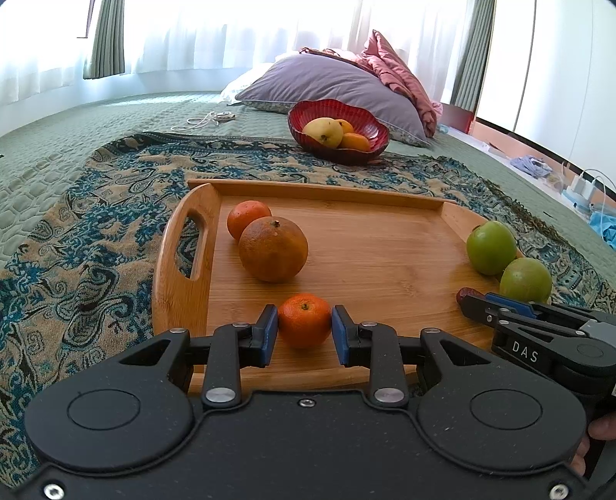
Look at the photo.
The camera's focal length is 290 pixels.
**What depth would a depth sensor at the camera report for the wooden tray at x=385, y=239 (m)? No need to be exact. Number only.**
0.30

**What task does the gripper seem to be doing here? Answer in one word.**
Grasping

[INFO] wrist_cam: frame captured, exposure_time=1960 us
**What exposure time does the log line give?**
1960 us

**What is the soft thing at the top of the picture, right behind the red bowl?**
A greyish-purple pillow

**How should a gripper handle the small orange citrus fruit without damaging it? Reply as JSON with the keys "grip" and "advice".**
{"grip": "gentle", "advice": "Close slowly around the middle of the fruit and stop once it is held, so the skin isn't bruised or split."}

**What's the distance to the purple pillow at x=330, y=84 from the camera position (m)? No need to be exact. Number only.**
0.86

